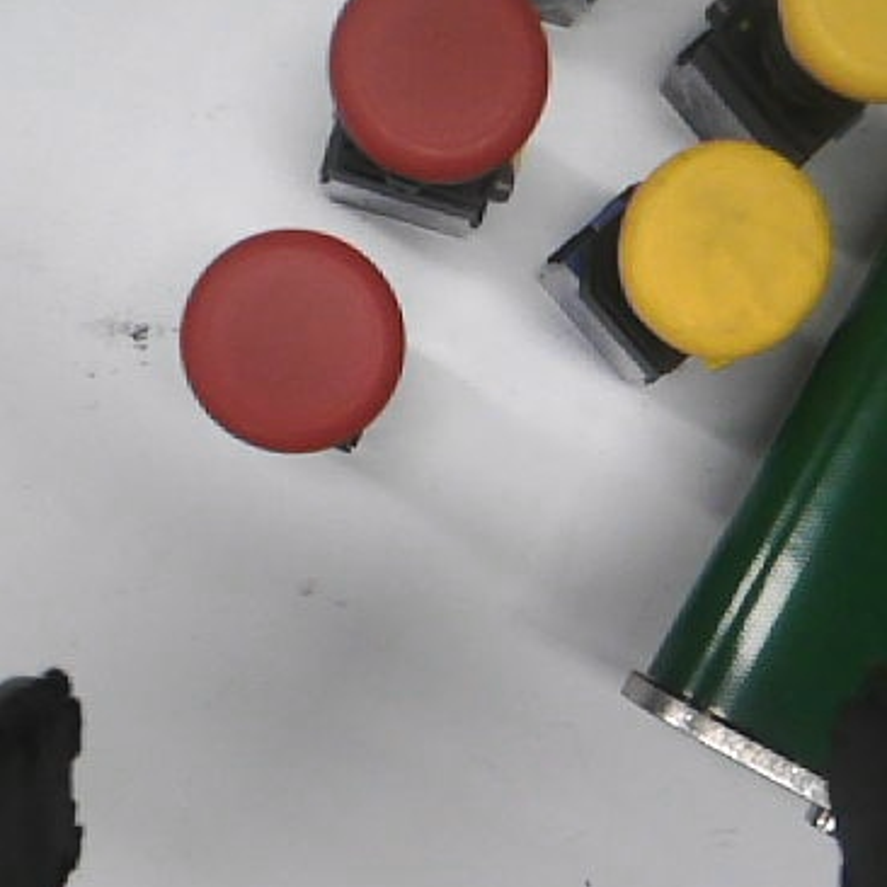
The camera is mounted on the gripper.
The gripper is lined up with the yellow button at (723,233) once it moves 0.047 meters right and 0.040 meters up.
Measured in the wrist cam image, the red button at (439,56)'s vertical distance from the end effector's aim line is 0.069 meters up.
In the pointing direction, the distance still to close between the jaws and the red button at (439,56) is 0.119 meters.
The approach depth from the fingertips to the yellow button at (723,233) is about 0.113 meters.
